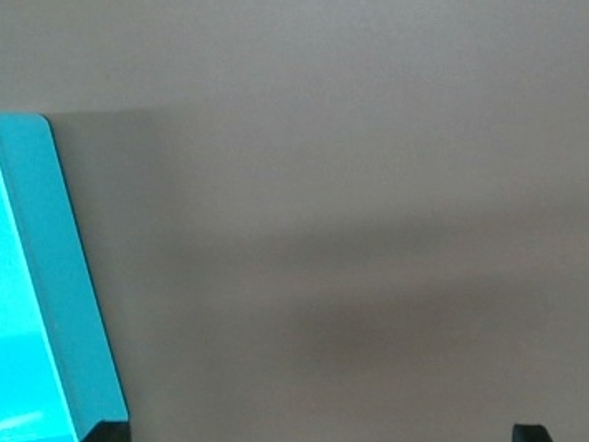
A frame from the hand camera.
Tell me the distance between the bin at pixel (80, 283) and pixel (135, 138).
Around 12.2 centimeters.
Camera distance of the bin at pixel (80, 283)?
Around 53.1 centimeters.
what depth is pixel (259, 299) at
Around 54.2 centimeters.
Is pixel (460, 52) farther from the camera than pixel (189, 356)? Return a boolean.
False
How far is pixel (546, 115) located from pixel (15, 67)?
Around 41.3 centimeters.
Give me the depth of pixel (546, 115).
Around 46.9 centimeters.
What depth does the camera see pixel (135, 138) at?
Around 52.1 centimeters.
